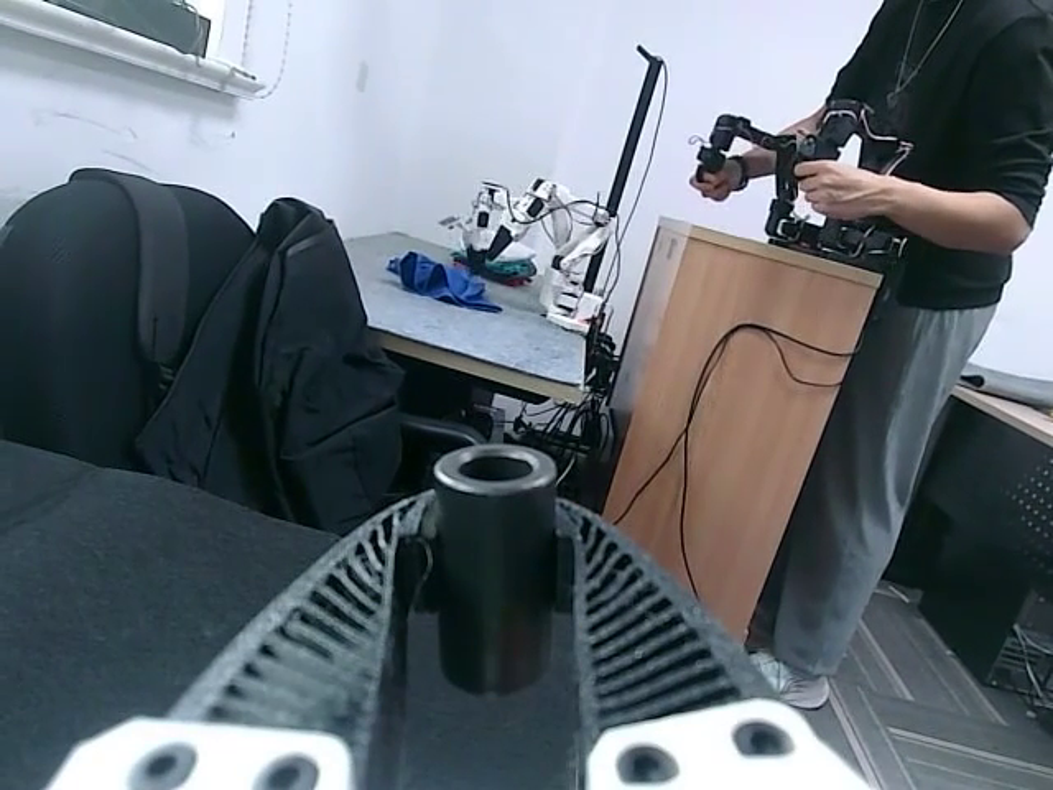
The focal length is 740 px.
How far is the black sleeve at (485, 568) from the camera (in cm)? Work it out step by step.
Physical size ≈ 2.0 cm
Endpoints: (431, 568), (556, 568)
Size in the image = 556 - 431 = 125 px
Depth = focal length * physical size / size in the image = 740 * 2.0 / 125 = 11.8 cm
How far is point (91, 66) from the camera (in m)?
0.82
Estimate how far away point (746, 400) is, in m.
1.06
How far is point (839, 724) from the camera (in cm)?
135.0
